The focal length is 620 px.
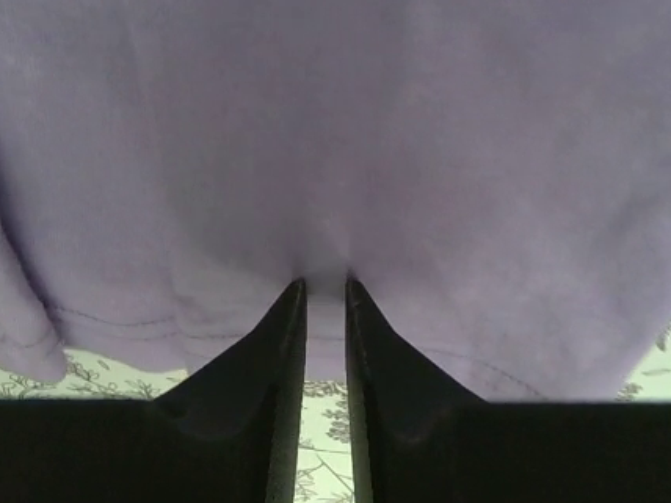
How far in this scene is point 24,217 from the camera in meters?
0.136

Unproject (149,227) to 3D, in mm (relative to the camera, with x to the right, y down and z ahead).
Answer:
(-42, -5, 139)

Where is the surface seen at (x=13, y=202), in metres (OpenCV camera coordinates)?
(-0.070, -0.011, 0.133)

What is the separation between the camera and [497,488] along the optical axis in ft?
0.105

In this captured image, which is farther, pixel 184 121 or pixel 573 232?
pixel 573 232

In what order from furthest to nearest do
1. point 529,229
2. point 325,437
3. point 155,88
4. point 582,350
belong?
point 325,437, point 582,350, point 529,229, point 155,88

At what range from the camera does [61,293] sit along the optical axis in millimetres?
156

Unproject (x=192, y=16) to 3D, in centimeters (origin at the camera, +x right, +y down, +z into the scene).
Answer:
(-2.4, -3.9, 10.0)

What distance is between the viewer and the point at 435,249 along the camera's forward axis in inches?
5.72

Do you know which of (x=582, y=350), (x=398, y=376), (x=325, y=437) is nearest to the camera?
(x=398, y=376)

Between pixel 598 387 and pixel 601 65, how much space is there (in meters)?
0.115

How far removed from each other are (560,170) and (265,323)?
67mm

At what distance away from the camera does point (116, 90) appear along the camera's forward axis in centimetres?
11.1

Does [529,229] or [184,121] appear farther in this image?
[529,229]

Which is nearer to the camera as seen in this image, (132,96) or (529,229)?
(132,96)

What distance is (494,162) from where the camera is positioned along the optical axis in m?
0.125

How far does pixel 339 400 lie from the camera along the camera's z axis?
0.209 meters

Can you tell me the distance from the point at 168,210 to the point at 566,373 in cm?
12.4

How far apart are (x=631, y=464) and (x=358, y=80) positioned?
89mm

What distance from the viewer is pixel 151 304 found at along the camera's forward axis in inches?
6.28

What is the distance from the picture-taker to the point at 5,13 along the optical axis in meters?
0.099

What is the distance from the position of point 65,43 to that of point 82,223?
4.7 cm
